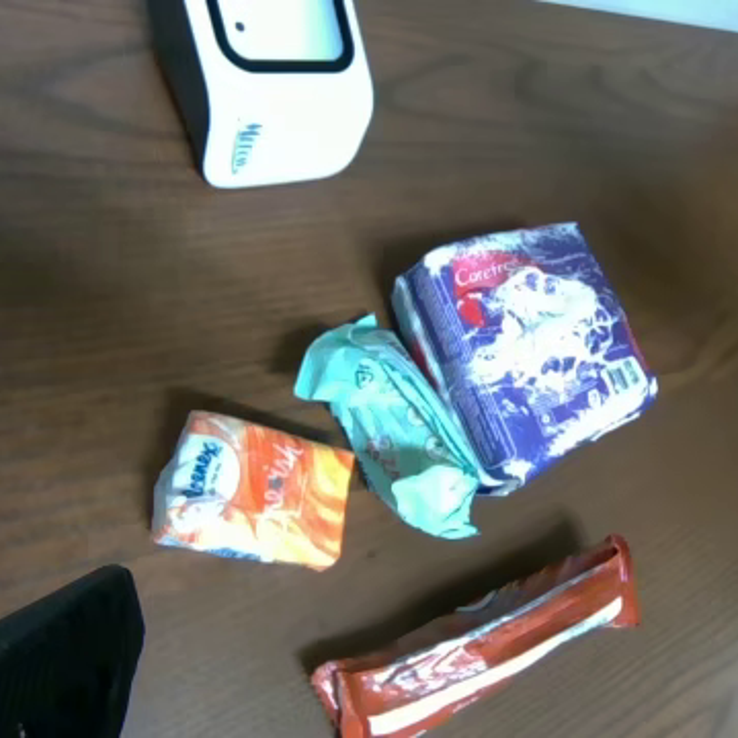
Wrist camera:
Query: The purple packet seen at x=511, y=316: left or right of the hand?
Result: My answer: right.
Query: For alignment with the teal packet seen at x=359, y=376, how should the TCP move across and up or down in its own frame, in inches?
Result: To center the teal packet seen at x=359, y=376 on the tool axis, the gripper moves 1.7 inches left and 2.5 inches down.
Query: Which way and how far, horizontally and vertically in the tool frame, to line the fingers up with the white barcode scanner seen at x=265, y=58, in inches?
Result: Shift 3.5 inches left and 2.6 inches up.
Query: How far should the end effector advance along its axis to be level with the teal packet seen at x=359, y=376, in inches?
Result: 7.8 inches forward.
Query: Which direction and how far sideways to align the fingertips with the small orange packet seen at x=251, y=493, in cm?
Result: About 8.1 centimeters left.
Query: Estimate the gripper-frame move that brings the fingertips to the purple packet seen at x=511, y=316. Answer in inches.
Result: It's 1.1 inches right, 2.0 inches down and 9.4 inches forward.
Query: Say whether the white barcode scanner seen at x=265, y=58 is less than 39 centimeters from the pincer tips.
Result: Yes
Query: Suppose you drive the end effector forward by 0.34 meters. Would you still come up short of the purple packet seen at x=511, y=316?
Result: No
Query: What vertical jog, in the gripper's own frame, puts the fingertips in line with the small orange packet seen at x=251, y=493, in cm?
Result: Shift 9.1 centimeters down.
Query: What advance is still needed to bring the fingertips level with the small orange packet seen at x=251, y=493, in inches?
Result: About 5.8 inches.
